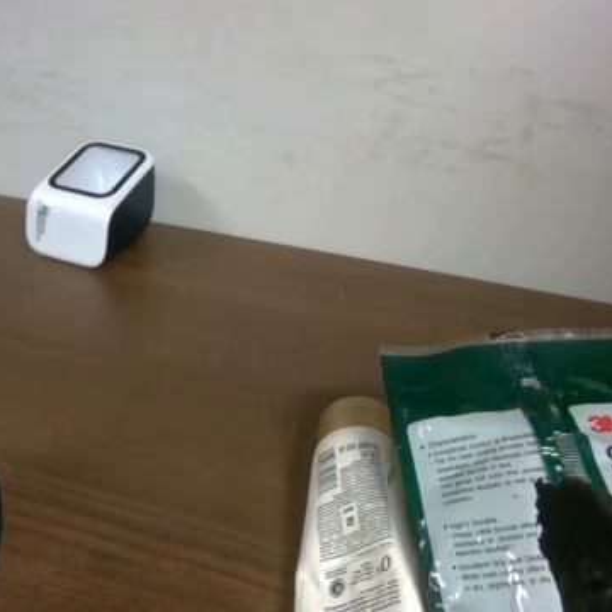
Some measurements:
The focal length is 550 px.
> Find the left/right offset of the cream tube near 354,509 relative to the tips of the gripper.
43 millimetres right
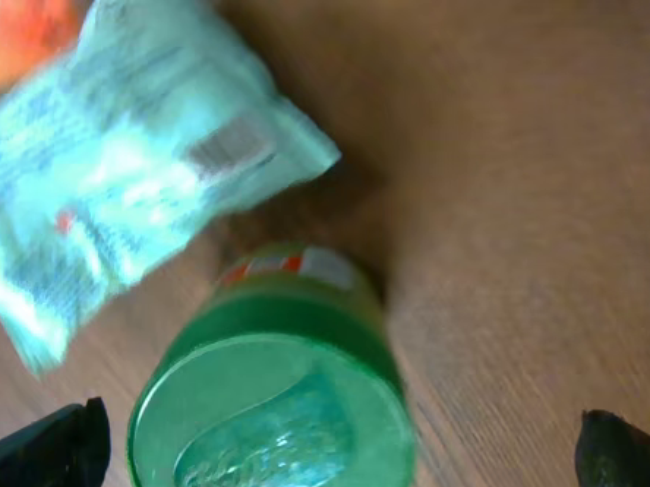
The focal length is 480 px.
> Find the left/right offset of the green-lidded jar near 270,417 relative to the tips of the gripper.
13 millimetres left
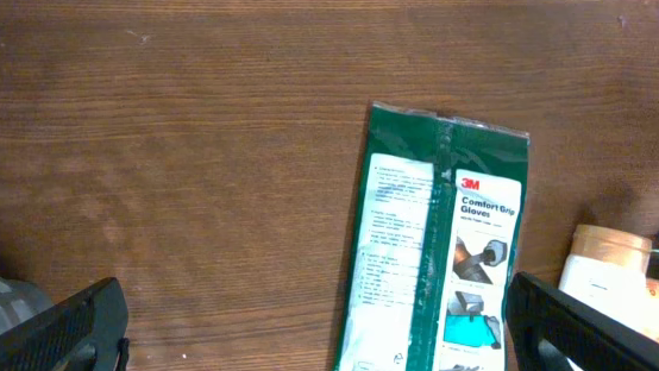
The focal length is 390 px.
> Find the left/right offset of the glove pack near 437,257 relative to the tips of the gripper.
93 millimetres right
